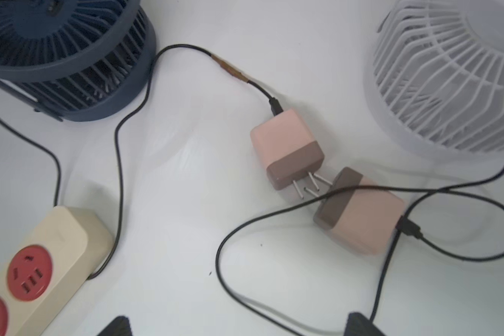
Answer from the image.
Reading the photo right to left like a line of Arabic text, do you come to the white fan before or after the photo's centre?
Answer:
before
Dragging the white fan to the left in the image: toward the centre or away from the centre?
Answer:
toward the centre
